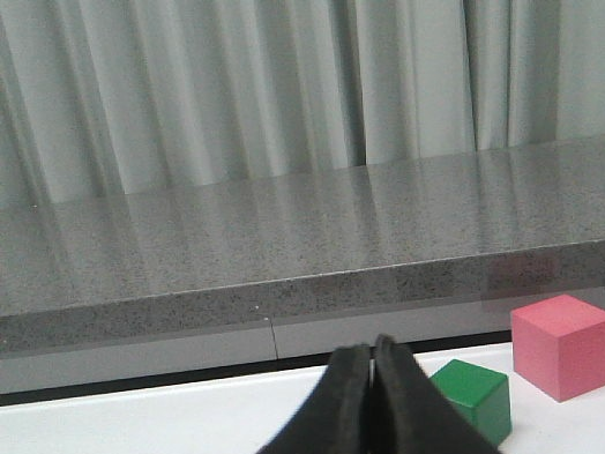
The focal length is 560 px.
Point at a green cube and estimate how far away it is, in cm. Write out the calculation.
Location: (476, 389)
Endpoints: (451, 362), (511, 422)
Span in pixels = √((511 - 451)² + (422 - 362)²) = 85 px
Physical span ≈ 6.2 cm
Depth = focal length · physical span / span in pixels = 560 · 6.2 / 85 = 40.8 cm
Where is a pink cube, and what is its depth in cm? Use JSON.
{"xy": [562, 335], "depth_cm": 44.7}
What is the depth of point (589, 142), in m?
1.065
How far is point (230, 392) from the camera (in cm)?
54.2
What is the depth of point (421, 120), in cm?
113.3
